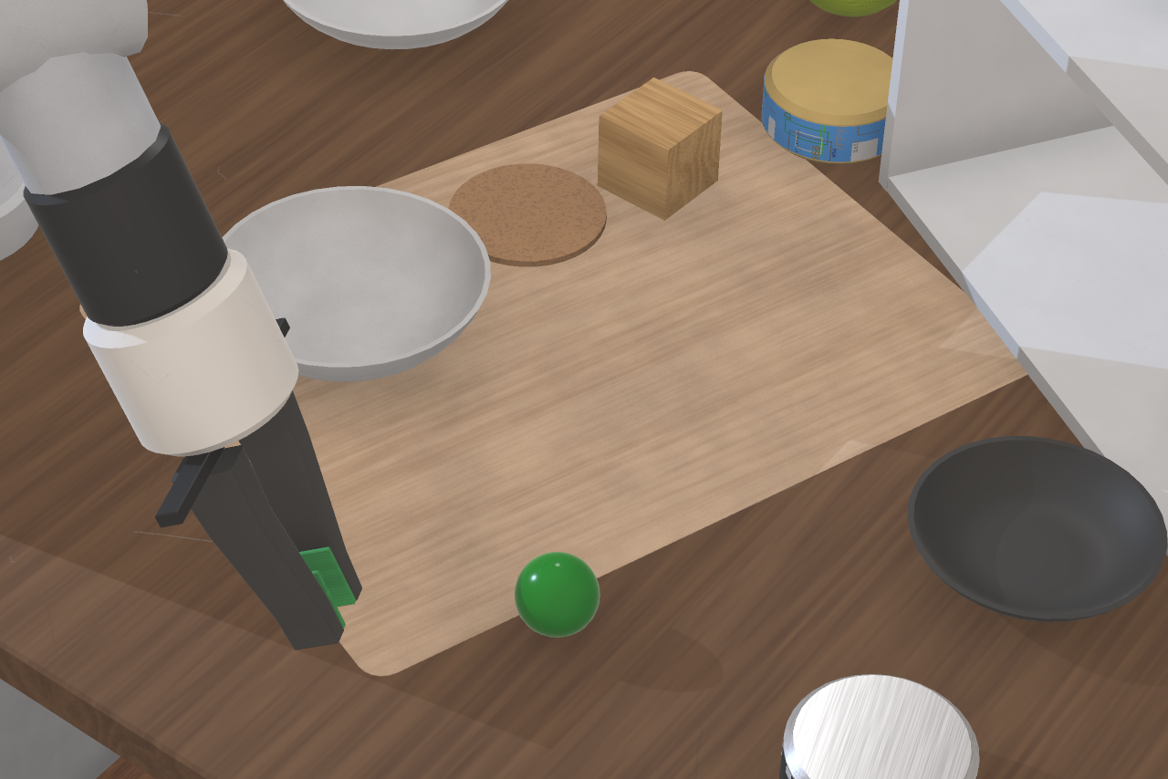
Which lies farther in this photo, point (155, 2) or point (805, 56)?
point (155, 2)

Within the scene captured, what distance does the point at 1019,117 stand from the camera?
4.695 ft

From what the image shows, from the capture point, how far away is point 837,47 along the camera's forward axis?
4.836ft

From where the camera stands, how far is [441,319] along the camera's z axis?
4.349 feet

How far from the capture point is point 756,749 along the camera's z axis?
3.685 ft

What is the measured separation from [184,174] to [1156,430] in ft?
1.859

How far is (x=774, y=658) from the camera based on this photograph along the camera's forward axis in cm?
116.4

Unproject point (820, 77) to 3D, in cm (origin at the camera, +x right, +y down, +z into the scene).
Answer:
(13.7, -18.1, 145.2)

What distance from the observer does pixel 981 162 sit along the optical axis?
4.708 feet

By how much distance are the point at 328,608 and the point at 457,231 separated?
377 mm

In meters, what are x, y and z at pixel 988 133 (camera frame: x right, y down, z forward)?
(0.232, -0.146, 1.430)

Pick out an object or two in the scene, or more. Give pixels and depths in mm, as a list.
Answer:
- ball [557, 594]: 1144 mm
- can [828, 100]: 1434 mm

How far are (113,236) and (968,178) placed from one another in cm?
65.0

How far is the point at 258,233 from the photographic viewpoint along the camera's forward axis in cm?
134.4

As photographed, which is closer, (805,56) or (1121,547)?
(1121,547)

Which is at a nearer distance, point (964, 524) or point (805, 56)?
point (964, 524)

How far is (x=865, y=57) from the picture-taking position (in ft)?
4.812

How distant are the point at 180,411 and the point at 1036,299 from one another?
0.569 m
